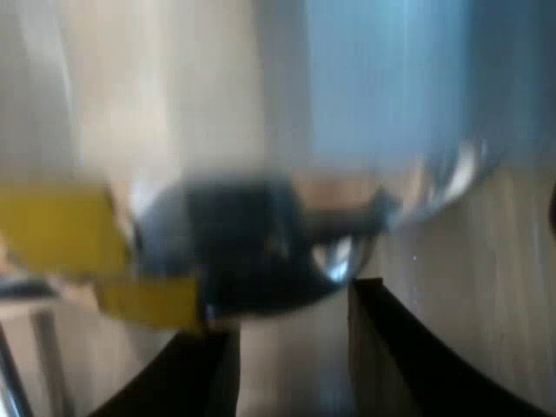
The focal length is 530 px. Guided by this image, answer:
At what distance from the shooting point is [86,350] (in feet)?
0.66

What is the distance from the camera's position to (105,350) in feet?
0.66

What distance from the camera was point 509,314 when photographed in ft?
0.61
